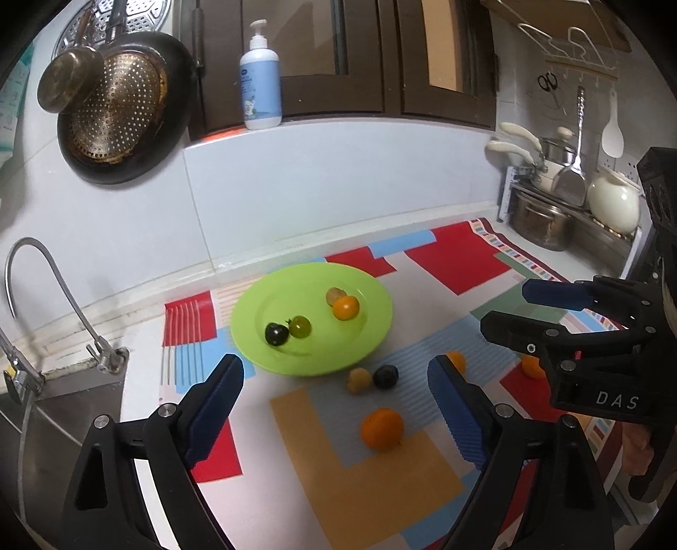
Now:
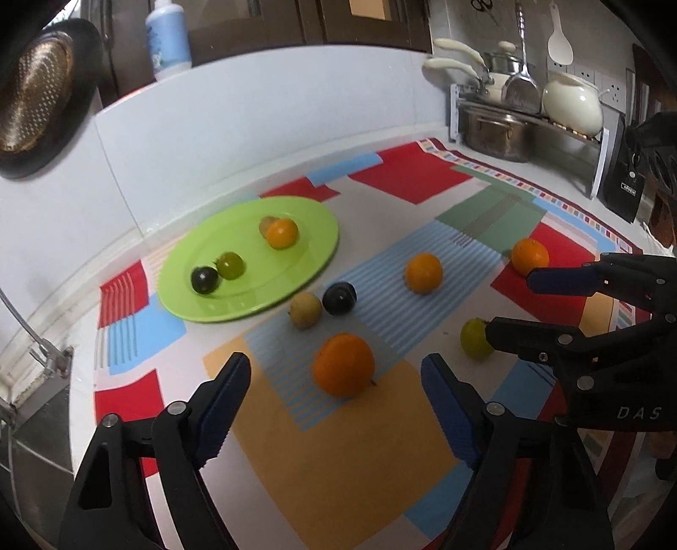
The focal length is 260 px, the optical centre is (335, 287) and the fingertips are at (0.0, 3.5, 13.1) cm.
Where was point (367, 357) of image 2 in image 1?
[402, 428]
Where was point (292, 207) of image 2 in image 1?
[355, 281]
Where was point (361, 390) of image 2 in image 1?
[391, 447]
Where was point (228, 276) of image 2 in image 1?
[296, 335]
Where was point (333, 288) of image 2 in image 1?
[383, 369]
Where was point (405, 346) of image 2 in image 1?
[428, 420]
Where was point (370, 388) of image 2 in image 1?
[397, 446]
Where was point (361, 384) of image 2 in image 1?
[393, 444]
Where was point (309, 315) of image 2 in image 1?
[363, 387]
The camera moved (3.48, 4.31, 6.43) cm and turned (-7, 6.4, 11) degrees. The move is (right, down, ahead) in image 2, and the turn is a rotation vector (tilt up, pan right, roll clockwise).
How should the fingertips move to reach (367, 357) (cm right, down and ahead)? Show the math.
Match in image 1: (402, 428)
Lens distortion: too large to triangulate
Depth ≈ 14.8 cm
Right of the camera = (x - centre x) × depth / focal length = (367 - 335) × 14.8 / 260 = 1.8 cm
Down from the camera = (y - centre y) × depth / focal length = (357 - 287) × 14.8 / 260 = 4.0 cm
Offset = (right, down, depth) - fingertips = (1.8, 4.0, 14.8) - (0.0, 3.5, 13.1) = (1.8, 0.5, 1.7) cm
Would the fingertips close on that exact spot? maybe
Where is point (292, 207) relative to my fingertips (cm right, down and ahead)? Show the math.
Match in image 1: (355, 281)
Lens distortion: too large to triangulate
Depth ≈ 32.4 cm
Right of the camera ≈ -5.6 cm
Down from the camera ≈ -10.4 cm
Offset = (right, down, depth) - fingertips = (-5.6, -10.4, 32.4) - (0.0, 3.5, 13.1) = (-5.6, -13.9, 19.3) cm
Would the fingertips close on that exact spot? no
